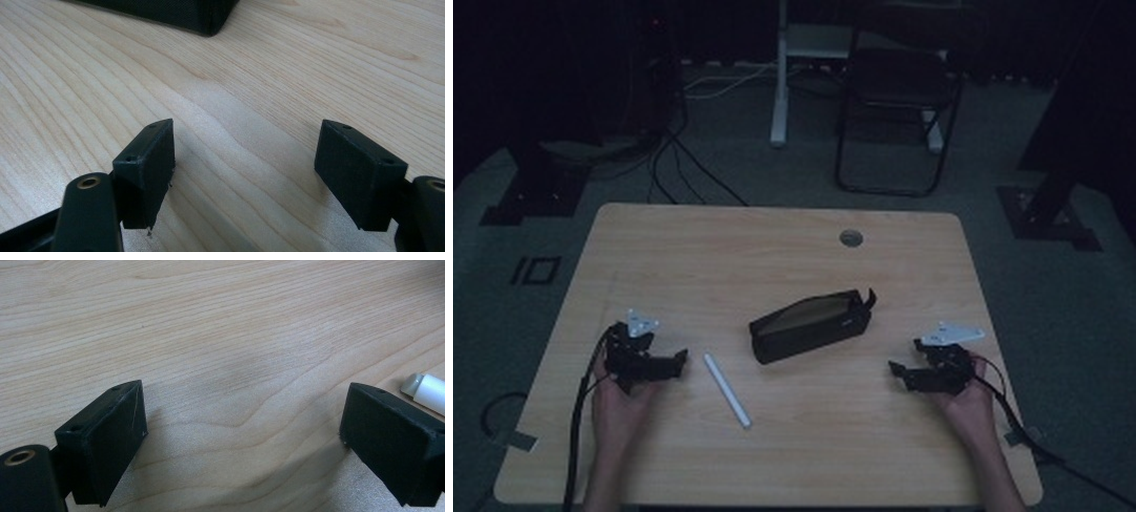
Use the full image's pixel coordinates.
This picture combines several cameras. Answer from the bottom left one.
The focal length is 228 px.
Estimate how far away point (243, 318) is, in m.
0.12
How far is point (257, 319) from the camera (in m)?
0.12
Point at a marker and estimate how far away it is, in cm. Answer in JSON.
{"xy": [426, 388], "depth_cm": 9.6}
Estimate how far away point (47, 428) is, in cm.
9.8
